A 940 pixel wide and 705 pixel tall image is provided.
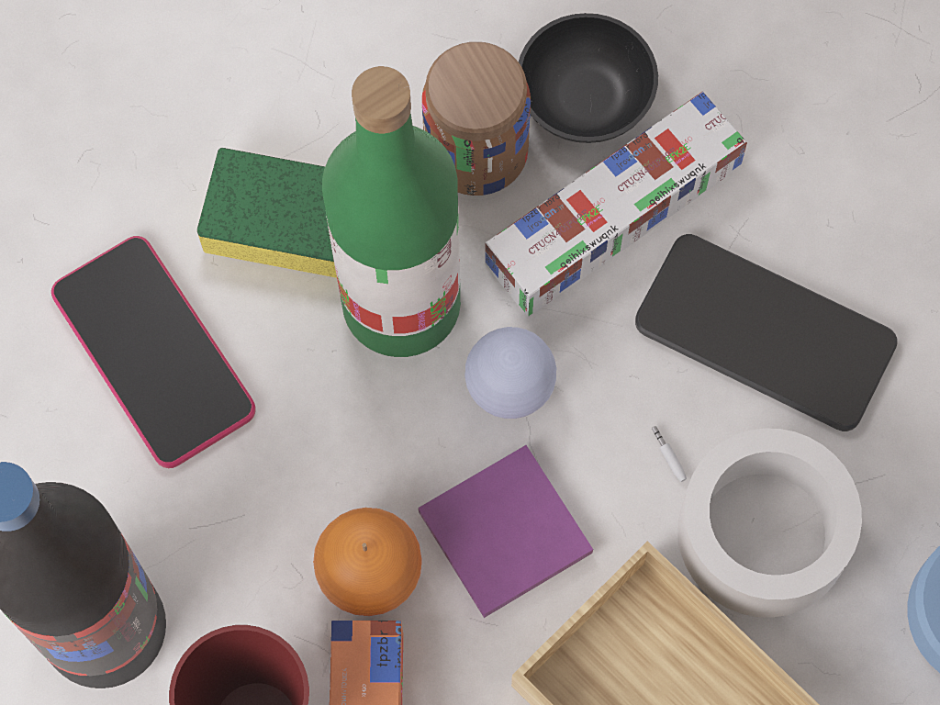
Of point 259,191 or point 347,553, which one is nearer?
point 347,553

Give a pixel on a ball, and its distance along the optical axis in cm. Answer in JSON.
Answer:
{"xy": [510, 373], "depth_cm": 133.1}

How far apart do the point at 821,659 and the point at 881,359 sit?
0.20 meters

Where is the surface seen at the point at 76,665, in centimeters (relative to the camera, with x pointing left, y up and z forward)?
(22.5, -17.9, 125.7)

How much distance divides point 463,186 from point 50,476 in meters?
0.32

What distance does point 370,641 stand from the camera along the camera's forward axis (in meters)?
1.29

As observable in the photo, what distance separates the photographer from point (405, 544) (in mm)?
1300

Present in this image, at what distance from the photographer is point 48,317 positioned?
1.40 metres

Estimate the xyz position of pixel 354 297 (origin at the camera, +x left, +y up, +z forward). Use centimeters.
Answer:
(6.9, 3.3, 131.9)

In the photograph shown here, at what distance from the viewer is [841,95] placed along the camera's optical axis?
1.45 m

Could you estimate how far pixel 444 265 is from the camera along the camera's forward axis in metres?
1.28

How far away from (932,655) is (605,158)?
382 millimetres

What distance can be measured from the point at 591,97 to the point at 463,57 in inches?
4.98

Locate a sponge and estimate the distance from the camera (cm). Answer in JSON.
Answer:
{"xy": [266, 213], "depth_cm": 138.9}

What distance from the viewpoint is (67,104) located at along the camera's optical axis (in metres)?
1.45

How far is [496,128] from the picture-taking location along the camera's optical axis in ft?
4.40

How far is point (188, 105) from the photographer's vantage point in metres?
1.45

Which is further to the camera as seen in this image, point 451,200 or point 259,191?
point 259,191
